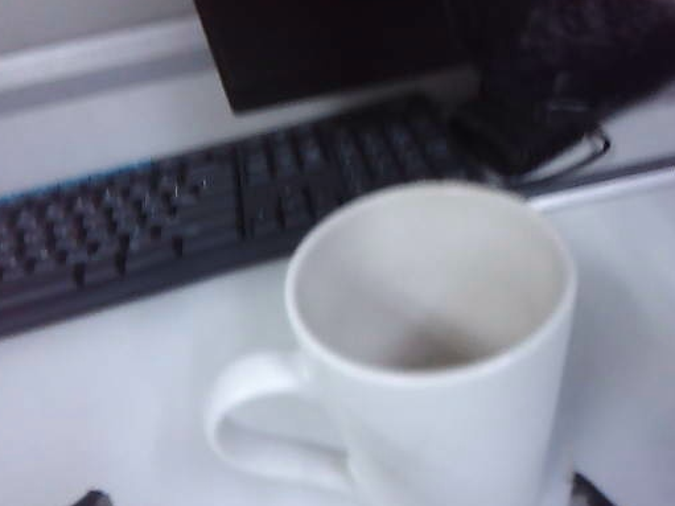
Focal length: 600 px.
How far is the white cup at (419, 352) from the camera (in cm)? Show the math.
Physical size ≈ 12.4 cm
Edges: (353, 491), (497, 190)
Size in the image = sqrt((497 - 353)^2 + (491 - 190)^2) = 334 px
Distance from the camera = focal length * physical size / size in the image = 600 * 12.4 / 334 = 22.3 cm
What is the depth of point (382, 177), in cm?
38.2
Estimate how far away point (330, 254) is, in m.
0.195
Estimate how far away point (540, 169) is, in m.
0.409
